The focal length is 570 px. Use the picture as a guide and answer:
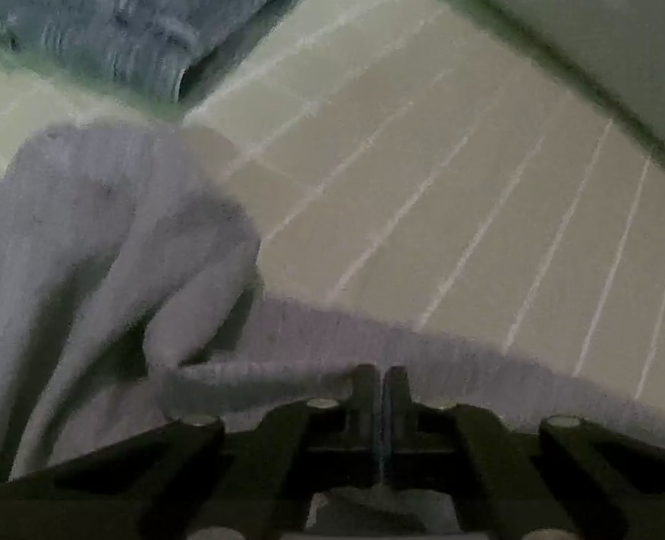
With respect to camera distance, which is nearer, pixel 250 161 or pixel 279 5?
pixel 250 161

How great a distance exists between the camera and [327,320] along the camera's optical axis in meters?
0.229

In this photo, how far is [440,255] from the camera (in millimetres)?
269

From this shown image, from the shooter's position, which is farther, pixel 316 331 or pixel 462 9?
pixel 462 9

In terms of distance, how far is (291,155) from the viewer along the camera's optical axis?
279mm

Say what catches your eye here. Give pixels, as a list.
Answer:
- grey garment (65, 270)

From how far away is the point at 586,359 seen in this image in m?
0.258

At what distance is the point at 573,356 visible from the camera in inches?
10.13

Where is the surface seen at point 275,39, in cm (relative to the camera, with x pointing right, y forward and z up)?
(-3.6, 32.3, 13.9)

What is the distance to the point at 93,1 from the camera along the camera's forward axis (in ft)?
0.858

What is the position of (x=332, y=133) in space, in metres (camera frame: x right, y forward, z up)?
(0.000, 0.294, 0.071)

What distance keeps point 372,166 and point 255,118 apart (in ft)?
0.216

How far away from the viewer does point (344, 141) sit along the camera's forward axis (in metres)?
0.292

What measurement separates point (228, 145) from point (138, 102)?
0.055m

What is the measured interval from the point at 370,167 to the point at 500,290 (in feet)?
0.296

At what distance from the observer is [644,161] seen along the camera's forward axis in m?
0.357

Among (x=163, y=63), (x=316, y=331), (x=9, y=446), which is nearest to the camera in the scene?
(x=9, y=446)

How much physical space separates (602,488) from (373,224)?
0.208 meters
